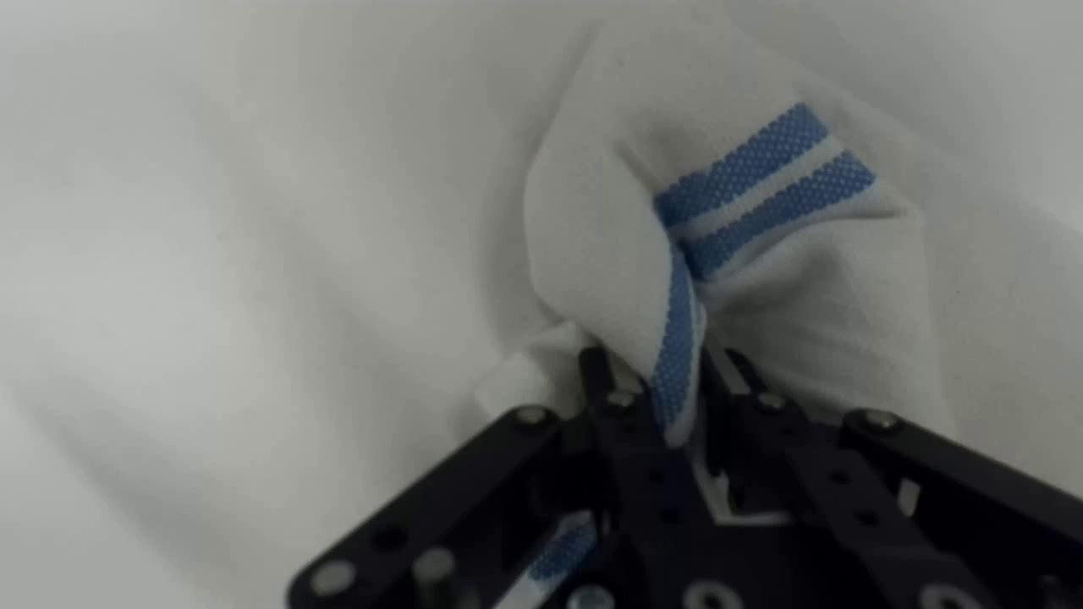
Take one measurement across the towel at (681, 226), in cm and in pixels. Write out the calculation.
True size ≈ 10.5 cm
Edges: (525, 198), (926, 271)
Size in the image = √((926 - 525)² + (271 - 198)²) = 408 px
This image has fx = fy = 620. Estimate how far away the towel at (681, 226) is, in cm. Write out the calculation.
Depth = focal length × true size / size in the image = 620 × 10.5 / 408 = 16.0 cm
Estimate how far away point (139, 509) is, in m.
0.18
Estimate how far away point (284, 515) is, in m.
0.18
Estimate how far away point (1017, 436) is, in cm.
17.8
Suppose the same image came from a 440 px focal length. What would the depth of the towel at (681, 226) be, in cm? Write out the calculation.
Depth = focal length × true size / size in the image = 440 × 10.5 / 408 = 11.3 cm
